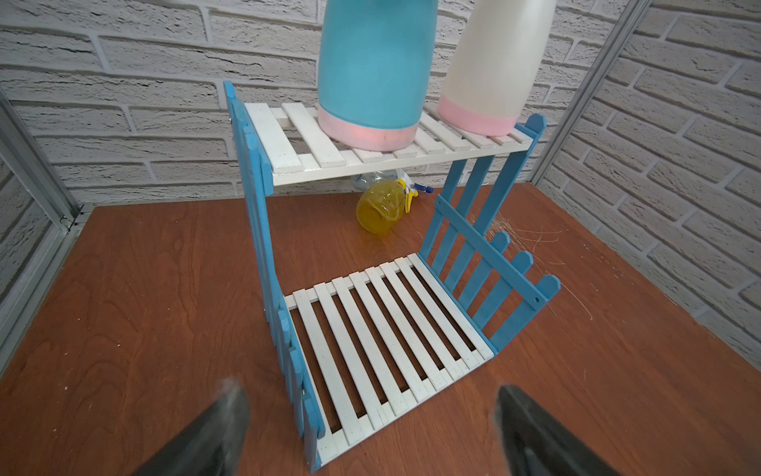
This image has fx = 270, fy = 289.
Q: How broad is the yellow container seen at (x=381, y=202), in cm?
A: 11.8 cm
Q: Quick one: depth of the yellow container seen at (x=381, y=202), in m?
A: 0.540 m
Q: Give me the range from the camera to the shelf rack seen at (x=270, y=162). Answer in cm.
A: 17.0 cm
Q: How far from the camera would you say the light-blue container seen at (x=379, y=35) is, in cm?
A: 15.6 cm
